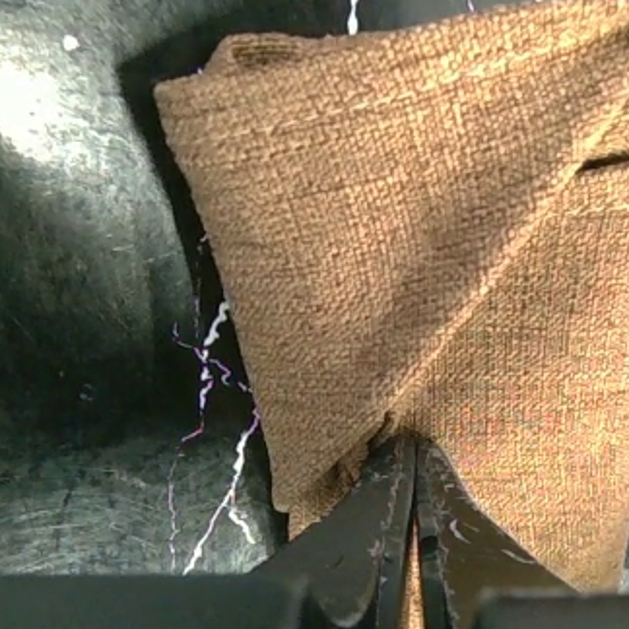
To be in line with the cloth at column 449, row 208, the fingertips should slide 0.6 cm to the right.
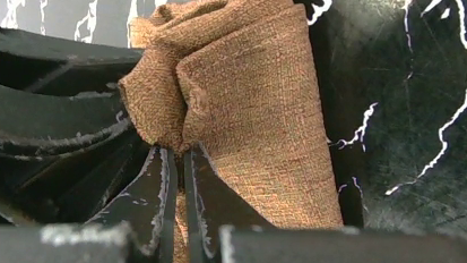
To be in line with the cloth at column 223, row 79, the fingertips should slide 1.3 cm to the right.
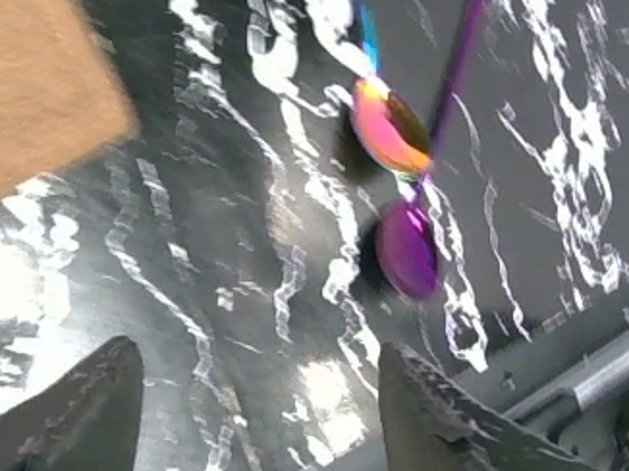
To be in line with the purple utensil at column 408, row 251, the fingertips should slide 6.6 cm to the right.
